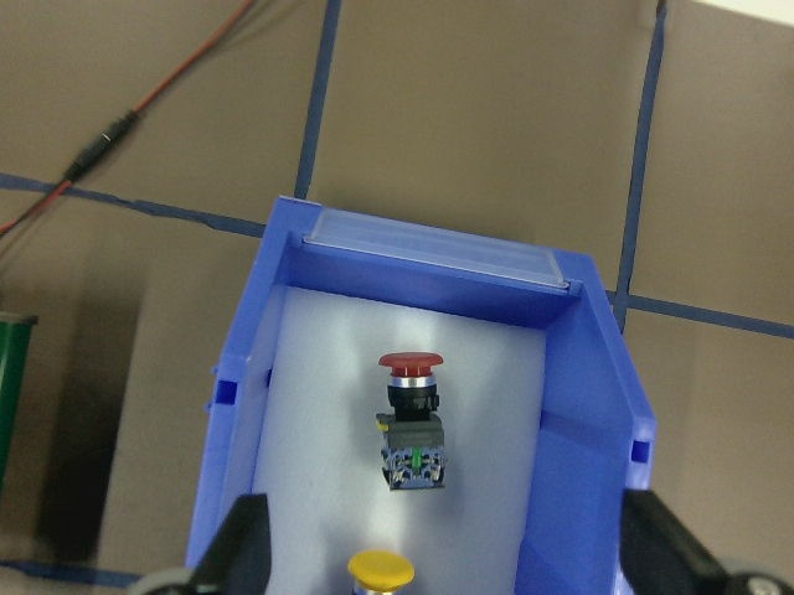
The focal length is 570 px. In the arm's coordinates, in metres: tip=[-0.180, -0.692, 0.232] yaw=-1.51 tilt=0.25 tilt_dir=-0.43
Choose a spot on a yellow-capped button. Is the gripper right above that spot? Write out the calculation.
Yellow-capped button: pixel (381, 570)
Spot straight below the gripper: (387, 438)
Offset right in the picture ≈ -0.004 m
Offset up in the picture ≈ -0.075 m
Picture right, in the arm's axes = (cos(yaw), sin(yaw)) = (cos(-1.51), sin(-1.51)) = (0.061, -0.998)
Picture up, in the arm's axes = (-sin(yaw), cos(yaw)) = (0.998, 0.061)
Move = offset right × picture right + offset up × picture up = -0.004 × (0.061, -0.998) + (-0.075) × (0.998, 0.061) = (-0.075, -0.001) m
Target = tip + move = (-0.180, -0.692) + (-0.075, -0.001) = (-0.255, -0.693) m
Length of the move = √((-0.075)² + (-0.001)²) = 0.075 m
Lined up (within 0.02 m)? 0.075 ≥ 0.02, so no
